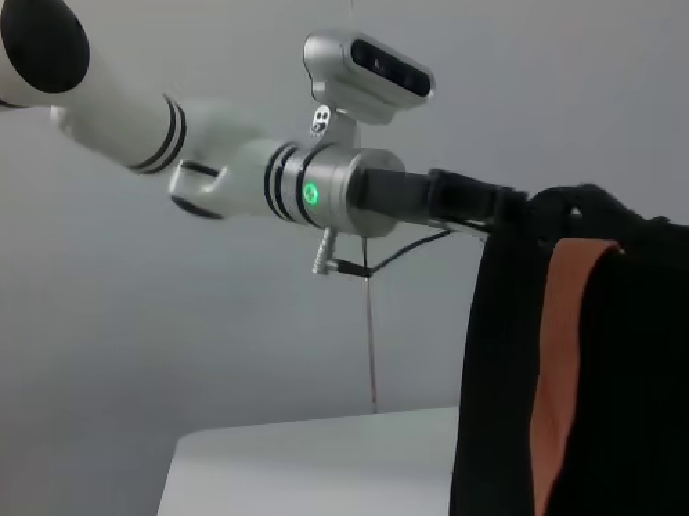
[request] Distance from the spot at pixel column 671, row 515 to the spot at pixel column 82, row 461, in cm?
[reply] Approx. 64.8 centimetres.
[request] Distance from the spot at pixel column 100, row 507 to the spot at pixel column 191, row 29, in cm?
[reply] Approx. 47.4 centimetres.
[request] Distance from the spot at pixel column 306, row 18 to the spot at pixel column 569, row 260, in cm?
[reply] Approx. 53.6 centimetres.
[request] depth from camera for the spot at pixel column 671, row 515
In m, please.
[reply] Approx. 0.303 metres.
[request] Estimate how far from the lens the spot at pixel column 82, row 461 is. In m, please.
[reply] Approx. 0.821 metres.
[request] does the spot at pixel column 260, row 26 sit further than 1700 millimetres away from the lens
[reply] No.
